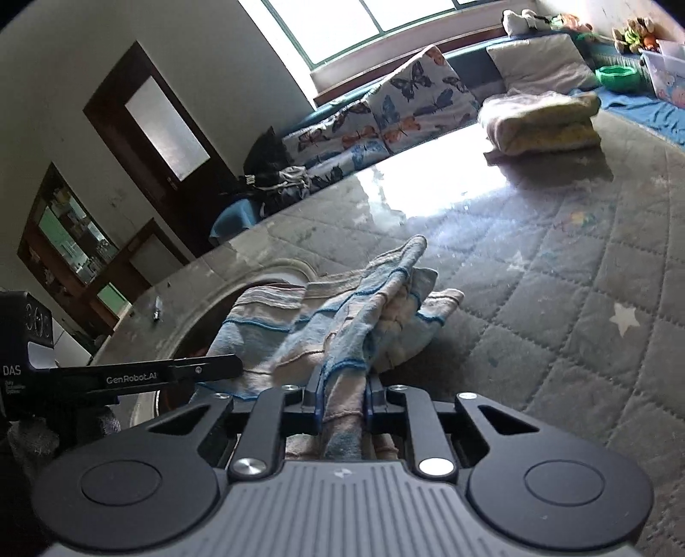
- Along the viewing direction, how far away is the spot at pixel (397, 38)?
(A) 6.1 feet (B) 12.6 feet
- A
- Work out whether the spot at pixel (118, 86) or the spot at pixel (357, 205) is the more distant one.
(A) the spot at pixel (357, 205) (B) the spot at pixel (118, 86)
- B
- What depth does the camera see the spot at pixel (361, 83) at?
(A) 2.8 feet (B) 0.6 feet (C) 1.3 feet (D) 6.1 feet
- D
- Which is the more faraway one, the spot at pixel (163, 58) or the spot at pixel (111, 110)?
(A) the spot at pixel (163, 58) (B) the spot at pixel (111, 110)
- B
